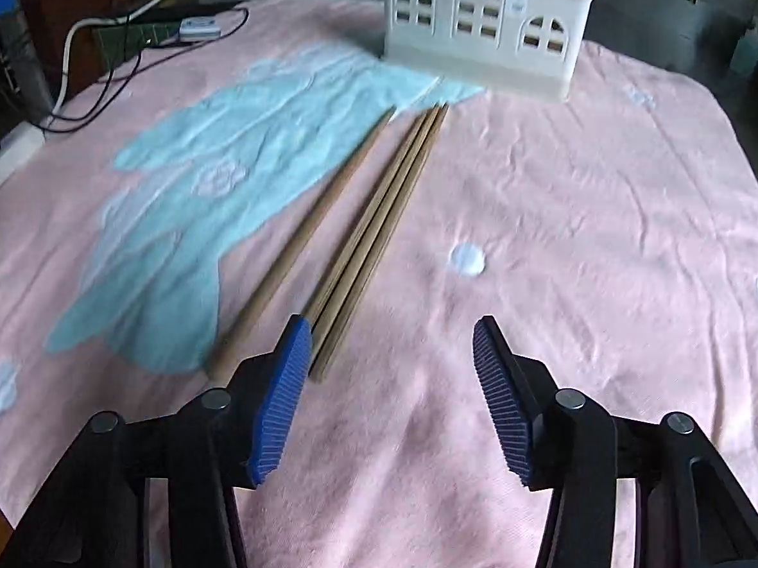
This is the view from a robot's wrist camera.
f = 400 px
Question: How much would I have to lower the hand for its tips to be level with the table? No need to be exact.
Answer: 43 millimeters

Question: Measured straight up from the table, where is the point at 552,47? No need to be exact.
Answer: 51 millimeters

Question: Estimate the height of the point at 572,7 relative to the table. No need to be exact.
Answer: 93 millimeters

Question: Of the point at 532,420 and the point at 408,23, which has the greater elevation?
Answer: the point at 532,420

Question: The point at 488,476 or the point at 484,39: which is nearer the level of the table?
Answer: the point at 488,476

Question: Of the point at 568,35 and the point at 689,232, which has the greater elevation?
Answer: the point at 568,35

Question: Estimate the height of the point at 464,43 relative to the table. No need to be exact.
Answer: 36 millimeters

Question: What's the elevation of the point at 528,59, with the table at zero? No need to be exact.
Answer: 34 millimeters

